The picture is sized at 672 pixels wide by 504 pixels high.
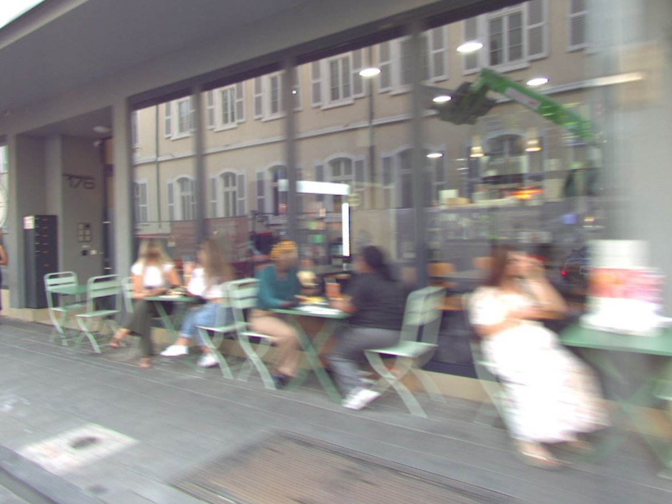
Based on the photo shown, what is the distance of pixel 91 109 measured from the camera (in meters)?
7.58

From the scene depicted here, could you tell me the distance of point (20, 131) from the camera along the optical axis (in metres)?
8.89

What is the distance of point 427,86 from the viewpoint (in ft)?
15.1

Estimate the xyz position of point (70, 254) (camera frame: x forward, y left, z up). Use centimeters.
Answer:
(938, 456, -4)

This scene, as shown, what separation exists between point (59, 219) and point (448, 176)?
11390 millimetres

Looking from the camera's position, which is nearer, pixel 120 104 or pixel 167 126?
pixel 120 104

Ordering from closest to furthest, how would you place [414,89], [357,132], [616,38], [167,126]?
[616,38]
[414,89]
[167,126]
[357,132]

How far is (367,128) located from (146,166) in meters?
5.07

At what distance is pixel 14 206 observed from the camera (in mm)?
9106

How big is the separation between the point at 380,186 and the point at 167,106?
570 cm

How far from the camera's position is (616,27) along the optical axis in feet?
6.29

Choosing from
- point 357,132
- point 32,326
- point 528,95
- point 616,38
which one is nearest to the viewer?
point 616,38

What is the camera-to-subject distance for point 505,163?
16.3 metres

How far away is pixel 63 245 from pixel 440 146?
11.5 meters

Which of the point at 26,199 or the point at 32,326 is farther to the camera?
the point at 26,199

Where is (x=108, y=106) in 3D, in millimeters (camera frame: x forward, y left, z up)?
(7308, 3058, 1910)

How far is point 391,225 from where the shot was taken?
1161cm

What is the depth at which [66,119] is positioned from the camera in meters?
8.04

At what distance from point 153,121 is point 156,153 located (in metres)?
0.42

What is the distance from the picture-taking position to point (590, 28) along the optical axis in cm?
199

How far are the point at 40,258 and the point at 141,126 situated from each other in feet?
11.3

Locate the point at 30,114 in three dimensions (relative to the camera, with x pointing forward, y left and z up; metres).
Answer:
(8.64, 4.92, 2.15)

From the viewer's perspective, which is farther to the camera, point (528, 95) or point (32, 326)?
point (528, 95)
